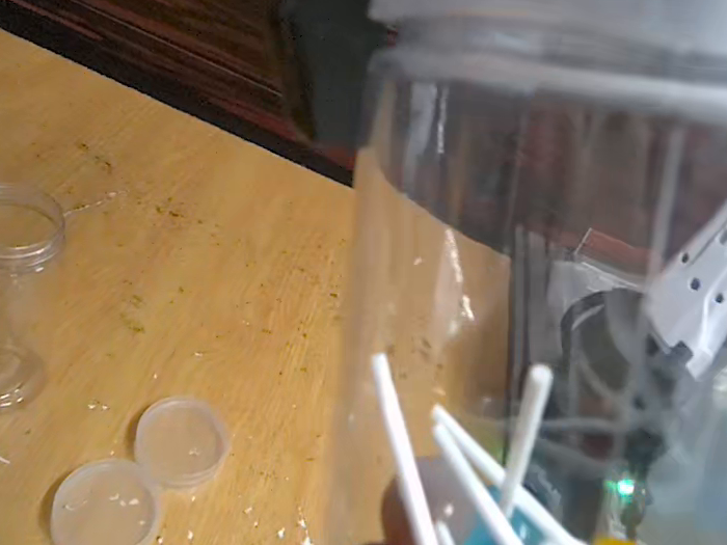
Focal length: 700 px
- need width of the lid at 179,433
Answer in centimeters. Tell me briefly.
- I'd put it at 5.5 cm.
